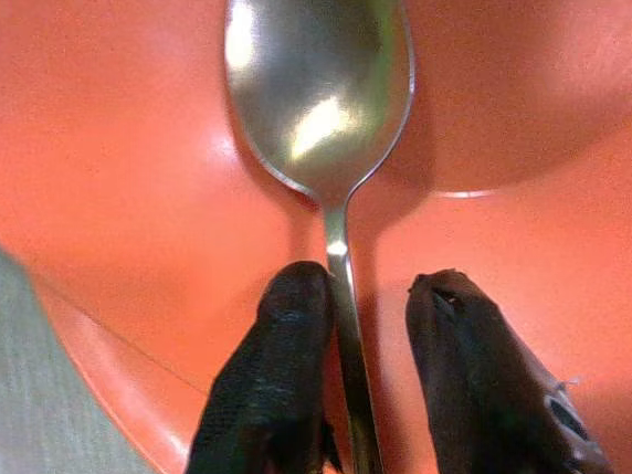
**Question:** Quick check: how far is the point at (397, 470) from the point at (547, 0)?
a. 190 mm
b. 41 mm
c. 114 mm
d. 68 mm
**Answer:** c

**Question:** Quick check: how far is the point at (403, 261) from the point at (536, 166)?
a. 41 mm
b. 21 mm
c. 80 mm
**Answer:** a

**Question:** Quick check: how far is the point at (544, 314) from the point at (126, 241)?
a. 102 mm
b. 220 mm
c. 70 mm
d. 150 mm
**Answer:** a

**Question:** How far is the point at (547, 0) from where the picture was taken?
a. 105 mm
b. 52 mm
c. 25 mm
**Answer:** a

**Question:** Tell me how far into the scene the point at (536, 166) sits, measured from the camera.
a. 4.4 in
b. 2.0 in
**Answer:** a

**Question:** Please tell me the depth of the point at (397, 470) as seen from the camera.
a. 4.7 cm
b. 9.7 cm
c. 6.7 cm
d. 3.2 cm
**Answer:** b

